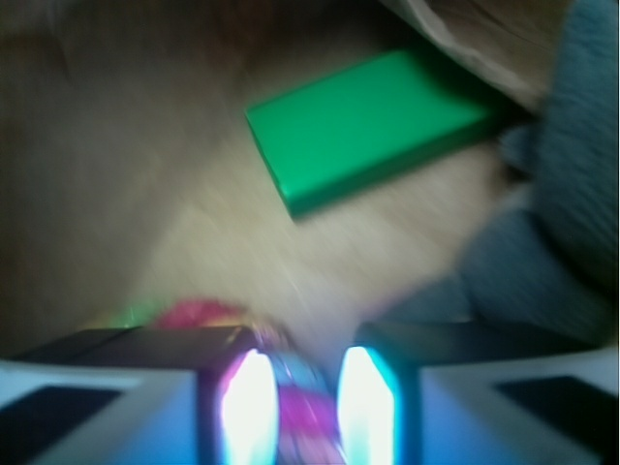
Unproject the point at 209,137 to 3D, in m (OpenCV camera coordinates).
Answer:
(-0.024, -0.029, 0.091)

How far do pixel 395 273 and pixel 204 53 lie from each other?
79mm

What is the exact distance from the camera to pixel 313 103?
7.9 cm

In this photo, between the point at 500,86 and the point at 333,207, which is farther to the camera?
the point at 333,207

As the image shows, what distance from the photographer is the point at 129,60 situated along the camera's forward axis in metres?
0.07

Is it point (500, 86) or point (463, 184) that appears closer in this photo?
point (500, 86)

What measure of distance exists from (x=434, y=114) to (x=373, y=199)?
0.03 meters

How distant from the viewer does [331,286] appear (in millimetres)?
79

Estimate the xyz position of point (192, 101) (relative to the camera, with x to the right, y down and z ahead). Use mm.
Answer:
(-28, -38, 88)

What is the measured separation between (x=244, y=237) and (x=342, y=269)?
1.06 inches

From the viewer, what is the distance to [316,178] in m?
0.07

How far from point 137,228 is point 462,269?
0.273 feet

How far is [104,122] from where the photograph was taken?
0.07 meters

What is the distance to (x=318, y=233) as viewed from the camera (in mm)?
84

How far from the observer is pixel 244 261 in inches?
3.27

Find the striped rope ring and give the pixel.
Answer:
(305, 412)

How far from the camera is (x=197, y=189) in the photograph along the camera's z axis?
0.09 m
